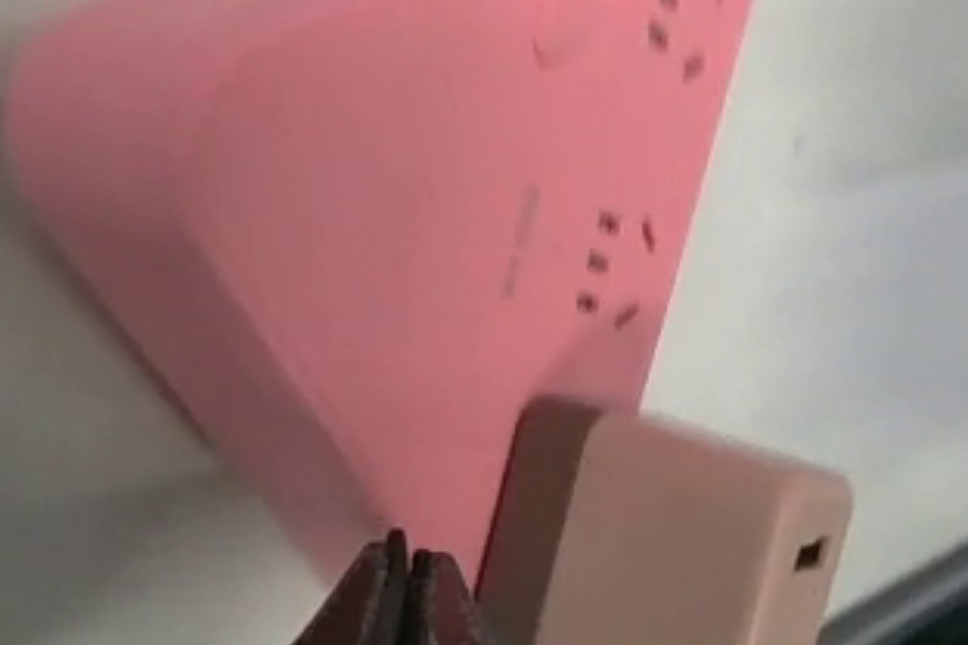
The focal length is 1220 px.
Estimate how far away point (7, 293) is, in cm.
16.2
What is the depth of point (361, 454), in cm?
15.5
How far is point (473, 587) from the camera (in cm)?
18.5
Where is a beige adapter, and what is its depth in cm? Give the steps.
Location: (662, 559)
Endpoints: (495, 527), (819, 624)
Size in the image = sqrt((819 - 495)^2 + (624 - 527)^2) = 338 px
Physical size ≈ 4.8 cm
Distance = focal length * physical size / size in the image = 1220 * 4.8 / 338 = 17.3 cm
